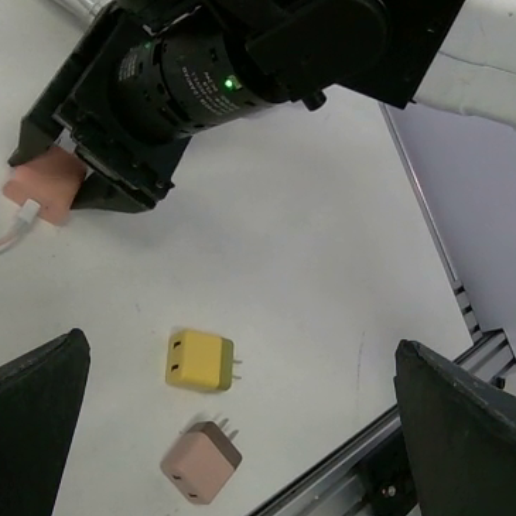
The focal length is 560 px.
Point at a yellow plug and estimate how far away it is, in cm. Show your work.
Location: (200, 358)
Opposite edges: (167, 357), (232, 364)
Apparent size = √((232 - 167)² + (364 - 357)²) = 65 px
Real size ≈ 5.0 cm
Distance from the camera = focal length × real size / apparent size = 560 × 5.0 / 65 = 43.1 cm
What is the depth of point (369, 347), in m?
0.594
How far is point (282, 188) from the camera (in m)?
0.572
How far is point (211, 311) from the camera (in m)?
0.466
